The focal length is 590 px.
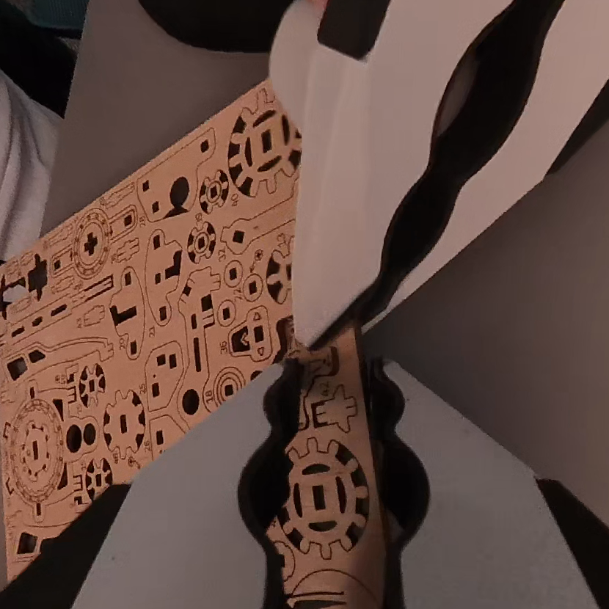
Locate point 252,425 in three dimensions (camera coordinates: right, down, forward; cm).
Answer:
(-0.9, 2.4, 10.6)

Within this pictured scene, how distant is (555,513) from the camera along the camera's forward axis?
81 millimetres

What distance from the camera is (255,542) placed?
0.259 ft

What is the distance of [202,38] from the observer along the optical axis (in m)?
0.236

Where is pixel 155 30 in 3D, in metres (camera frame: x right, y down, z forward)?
(-0.056, -0.099, 0.258)

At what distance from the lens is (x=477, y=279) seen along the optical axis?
172 millimetres

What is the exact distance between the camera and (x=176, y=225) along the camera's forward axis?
0.201 m

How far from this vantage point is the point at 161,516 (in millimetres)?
85

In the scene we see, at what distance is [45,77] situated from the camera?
1.949 ft

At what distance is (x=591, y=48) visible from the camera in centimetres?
13.1

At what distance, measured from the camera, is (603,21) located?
5.07 inches
